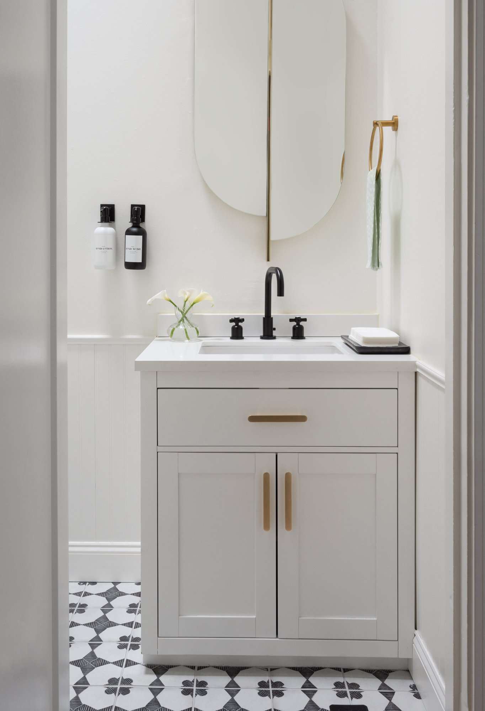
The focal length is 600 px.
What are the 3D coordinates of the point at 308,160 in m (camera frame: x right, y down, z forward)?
(0.23, -0.67, 2.07)

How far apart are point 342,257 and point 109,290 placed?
0.84 meters

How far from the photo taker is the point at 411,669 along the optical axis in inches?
63.3

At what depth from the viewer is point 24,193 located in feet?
2.23

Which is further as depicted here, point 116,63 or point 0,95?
point 116,63

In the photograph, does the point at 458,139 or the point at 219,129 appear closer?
the point at 458,139

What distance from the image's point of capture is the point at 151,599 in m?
1.58

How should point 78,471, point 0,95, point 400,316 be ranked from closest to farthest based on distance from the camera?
point 0,95, point 400,316, point 78,471

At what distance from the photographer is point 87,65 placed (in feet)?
6.81

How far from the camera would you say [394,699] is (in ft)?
4.93

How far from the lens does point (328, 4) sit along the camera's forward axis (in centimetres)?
203

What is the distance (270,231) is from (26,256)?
1.48m

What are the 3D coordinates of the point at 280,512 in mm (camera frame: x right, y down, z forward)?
(100, 413, 1574)

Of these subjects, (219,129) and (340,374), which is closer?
(340,374)

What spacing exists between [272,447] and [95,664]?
2.56 feet

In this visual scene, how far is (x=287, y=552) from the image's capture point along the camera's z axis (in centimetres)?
157

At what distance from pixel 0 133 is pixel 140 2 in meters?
1.77

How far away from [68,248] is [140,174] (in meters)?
0.36

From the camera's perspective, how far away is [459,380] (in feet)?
3.20

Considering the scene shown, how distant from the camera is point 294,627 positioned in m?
1.58

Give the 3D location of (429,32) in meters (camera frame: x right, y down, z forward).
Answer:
(0.46, -0.79, 1.46)

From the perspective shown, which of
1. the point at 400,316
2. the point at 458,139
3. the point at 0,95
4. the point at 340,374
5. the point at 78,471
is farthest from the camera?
the point at 78,471

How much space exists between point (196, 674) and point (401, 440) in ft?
2.75
